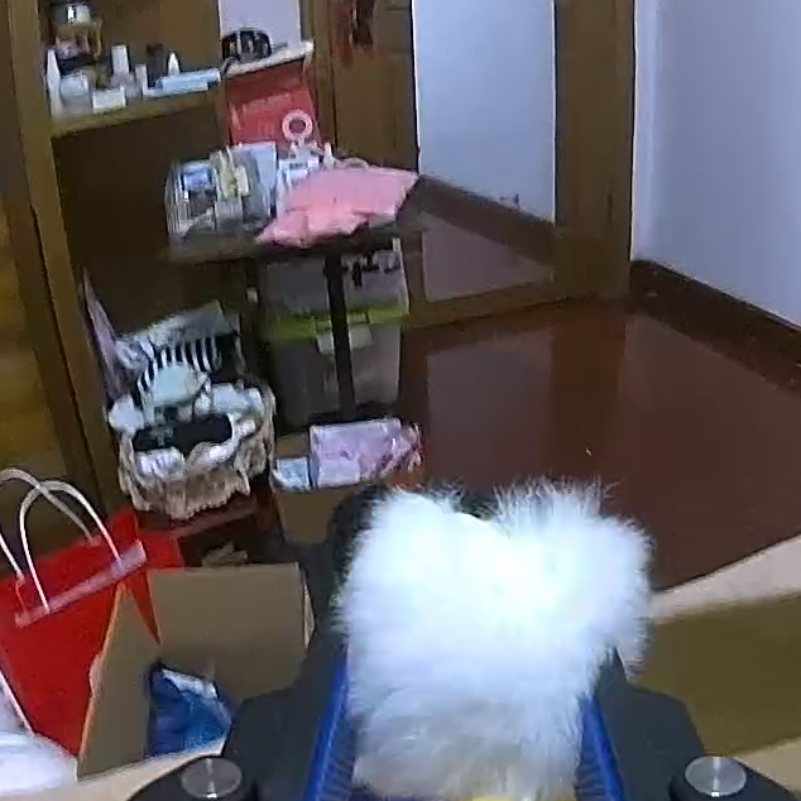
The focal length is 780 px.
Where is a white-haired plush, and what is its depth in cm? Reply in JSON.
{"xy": [483, 628], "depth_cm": 8.8}
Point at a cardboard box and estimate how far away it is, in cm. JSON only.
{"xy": [236, 628], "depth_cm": 75.3}
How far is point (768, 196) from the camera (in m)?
1.706
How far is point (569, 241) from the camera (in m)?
2.094
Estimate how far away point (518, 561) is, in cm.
9.1
